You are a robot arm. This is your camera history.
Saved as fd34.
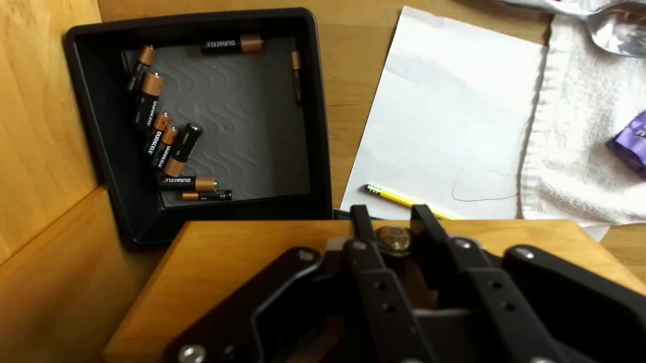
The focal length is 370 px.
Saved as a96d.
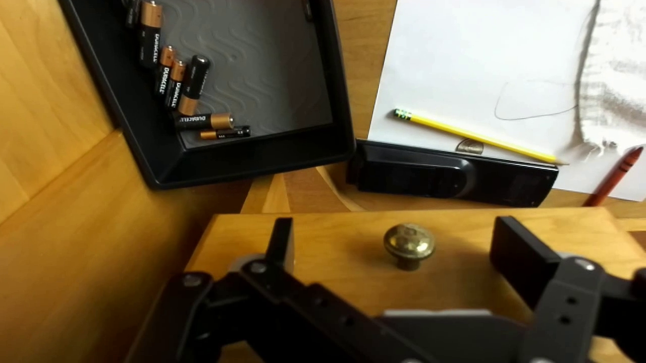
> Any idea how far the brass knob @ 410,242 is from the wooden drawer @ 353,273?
About 27 mm
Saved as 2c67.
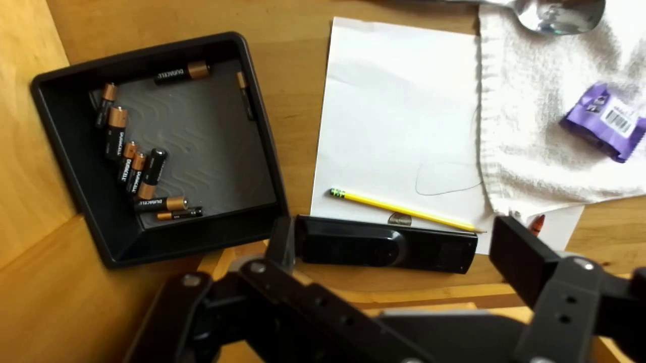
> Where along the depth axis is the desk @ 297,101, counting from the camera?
About 340 mm
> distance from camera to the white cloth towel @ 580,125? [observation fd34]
About 333 mm
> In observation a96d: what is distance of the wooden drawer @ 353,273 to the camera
About 158 mm
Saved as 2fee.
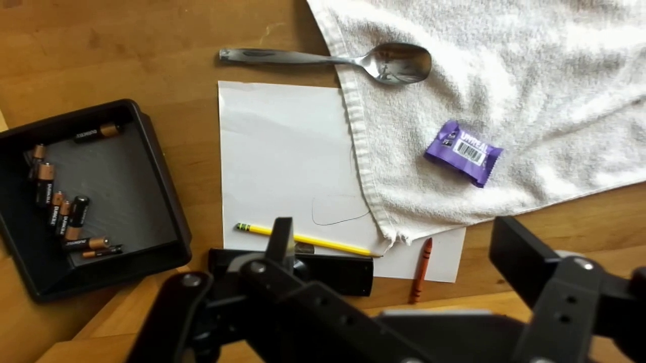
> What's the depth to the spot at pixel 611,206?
About 408 mm
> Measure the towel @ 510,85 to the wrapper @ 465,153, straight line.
About 78 mm
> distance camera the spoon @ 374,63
About 362 mm
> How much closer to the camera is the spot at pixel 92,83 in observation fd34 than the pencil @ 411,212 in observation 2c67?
122 mm
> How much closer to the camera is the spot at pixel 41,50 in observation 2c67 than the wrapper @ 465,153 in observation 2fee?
78 mm
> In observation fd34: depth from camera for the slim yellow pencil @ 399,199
About 361 mm
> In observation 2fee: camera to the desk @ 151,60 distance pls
About 374 mm
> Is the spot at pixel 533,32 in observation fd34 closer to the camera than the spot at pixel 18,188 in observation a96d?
No
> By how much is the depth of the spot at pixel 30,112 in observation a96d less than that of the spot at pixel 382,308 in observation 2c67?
192 mm
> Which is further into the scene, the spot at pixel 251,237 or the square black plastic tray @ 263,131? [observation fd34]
The square black plastic tray @ 263,131
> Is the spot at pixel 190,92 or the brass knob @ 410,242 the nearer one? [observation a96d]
The brass knob @ 410,242
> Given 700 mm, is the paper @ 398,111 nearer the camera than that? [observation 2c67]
Yes
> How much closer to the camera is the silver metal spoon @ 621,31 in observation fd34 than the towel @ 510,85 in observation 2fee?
75 mm
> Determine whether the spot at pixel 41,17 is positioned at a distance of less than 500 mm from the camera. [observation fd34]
Yes
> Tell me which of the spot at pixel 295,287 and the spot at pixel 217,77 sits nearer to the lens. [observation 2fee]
The spot at pixel 295,287
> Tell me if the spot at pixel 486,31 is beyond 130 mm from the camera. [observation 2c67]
Yes
